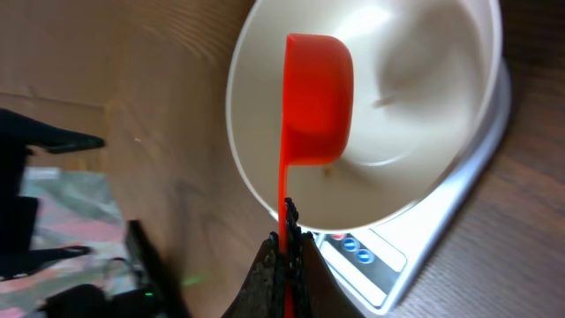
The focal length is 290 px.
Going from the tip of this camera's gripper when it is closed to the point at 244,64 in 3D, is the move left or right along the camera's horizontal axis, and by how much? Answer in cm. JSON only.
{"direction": "left", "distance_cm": 2.7}

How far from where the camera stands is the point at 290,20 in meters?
0.204

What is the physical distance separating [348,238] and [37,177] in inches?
37.24

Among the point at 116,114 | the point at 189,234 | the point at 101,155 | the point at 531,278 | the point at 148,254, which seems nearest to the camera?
the point at 531,278

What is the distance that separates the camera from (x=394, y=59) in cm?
19.2

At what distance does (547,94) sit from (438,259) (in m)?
0.124

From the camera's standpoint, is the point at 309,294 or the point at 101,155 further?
the point at 101,155

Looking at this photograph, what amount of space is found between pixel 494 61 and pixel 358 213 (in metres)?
0.096

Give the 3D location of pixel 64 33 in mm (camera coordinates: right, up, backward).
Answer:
(-525, 304, -692)

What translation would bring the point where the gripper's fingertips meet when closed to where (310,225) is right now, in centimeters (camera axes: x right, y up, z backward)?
(1.7, -0.3, -6.5)

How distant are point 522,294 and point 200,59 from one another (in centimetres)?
46.4

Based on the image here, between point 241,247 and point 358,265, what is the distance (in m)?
0.180

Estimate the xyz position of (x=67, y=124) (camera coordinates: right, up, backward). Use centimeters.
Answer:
(-59.9, 9.2, -80.0)

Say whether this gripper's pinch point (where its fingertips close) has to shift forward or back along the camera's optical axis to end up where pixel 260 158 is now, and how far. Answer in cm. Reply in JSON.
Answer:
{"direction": "forward", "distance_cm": 12.1}

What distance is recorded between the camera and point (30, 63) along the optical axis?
2.247ft

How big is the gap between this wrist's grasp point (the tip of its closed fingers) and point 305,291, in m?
0.032

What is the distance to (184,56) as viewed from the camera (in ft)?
1.647

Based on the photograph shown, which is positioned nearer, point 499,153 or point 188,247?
point 499,153

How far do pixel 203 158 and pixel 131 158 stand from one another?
336 millimetres

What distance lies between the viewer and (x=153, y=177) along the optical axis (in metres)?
0.579

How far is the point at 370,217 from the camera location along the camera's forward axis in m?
0.144

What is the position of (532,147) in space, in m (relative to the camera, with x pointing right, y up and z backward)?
(0.151, 0.006, -0.170)

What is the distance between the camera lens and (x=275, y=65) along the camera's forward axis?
226 millimetres

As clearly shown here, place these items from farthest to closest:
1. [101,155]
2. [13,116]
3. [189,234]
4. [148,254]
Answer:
1. [101,155]
2. [148,254]
3. [189,234]
4. [13,116]

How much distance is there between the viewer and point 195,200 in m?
0.454

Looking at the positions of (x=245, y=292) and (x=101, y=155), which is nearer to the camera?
(x=245, y=292)

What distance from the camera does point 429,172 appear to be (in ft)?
0.527
